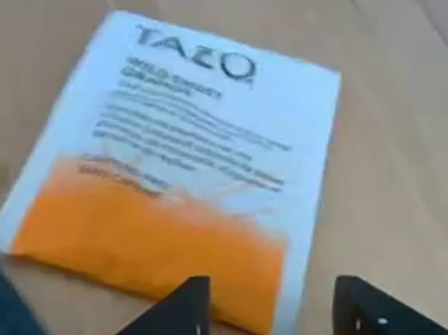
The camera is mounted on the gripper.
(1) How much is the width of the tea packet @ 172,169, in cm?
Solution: around 7.1 centimetres
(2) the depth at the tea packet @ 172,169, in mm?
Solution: around 134 millimetres
